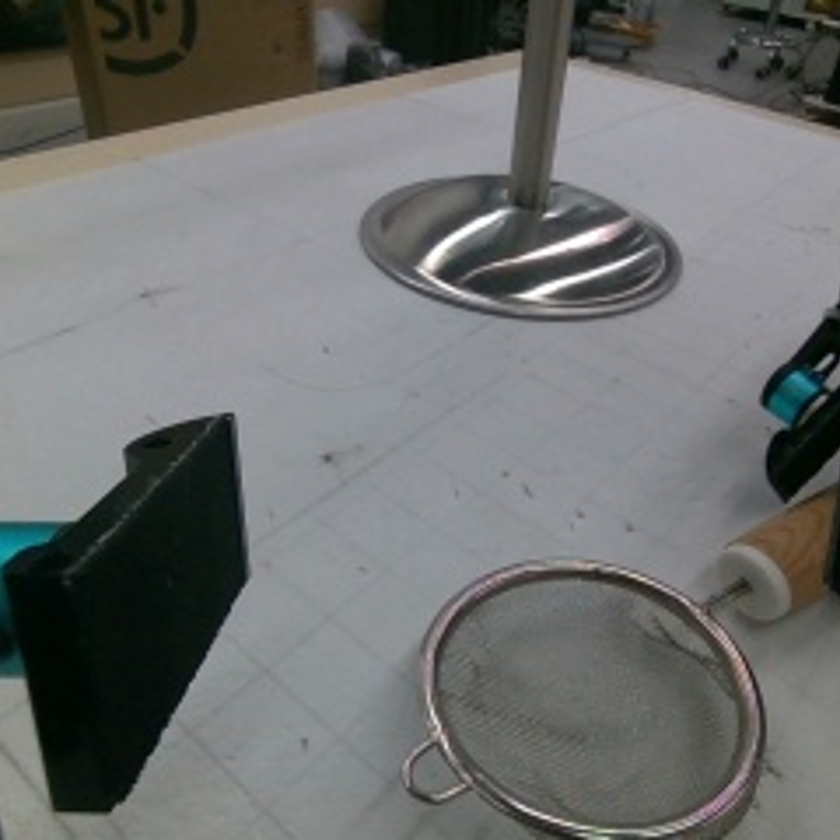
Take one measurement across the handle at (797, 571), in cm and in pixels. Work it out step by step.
Physical size ≈ 2.2 cm
Opposite edges: (770, 520), (813, 600)
Apparent size = sqrt((813 - 770)^2 + (600 - 520)^2) = 91 px
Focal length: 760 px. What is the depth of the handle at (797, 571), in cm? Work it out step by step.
Depth = focal length * physical size / apparent size = 760 * 2.2 / 91 = 18.4 cm
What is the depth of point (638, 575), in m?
0.188
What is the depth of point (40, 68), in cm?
219.2
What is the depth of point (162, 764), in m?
0.148
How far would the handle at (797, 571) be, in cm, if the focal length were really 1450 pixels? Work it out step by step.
Depth = focal length * physical size / apparent size = 1450 * 2.2 / 91 = 35.1 cm
